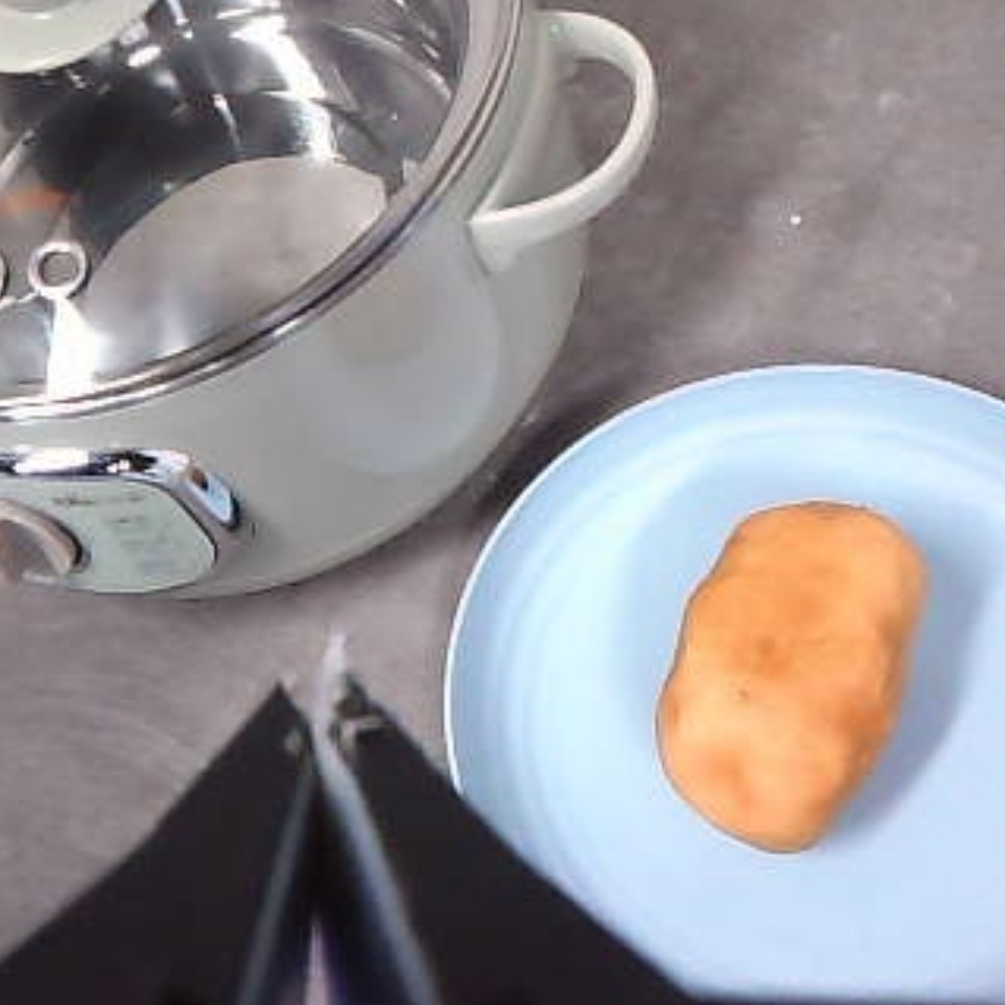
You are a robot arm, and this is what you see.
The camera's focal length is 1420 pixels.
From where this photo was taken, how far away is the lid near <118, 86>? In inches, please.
20in.
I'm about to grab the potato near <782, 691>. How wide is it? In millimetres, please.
54mm.
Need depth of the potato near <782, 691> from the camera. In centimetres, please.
35cm.
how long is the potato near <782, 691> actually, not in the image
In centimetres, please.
9cm.
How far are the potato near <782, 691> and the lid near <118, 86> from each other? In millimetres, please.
306mm.
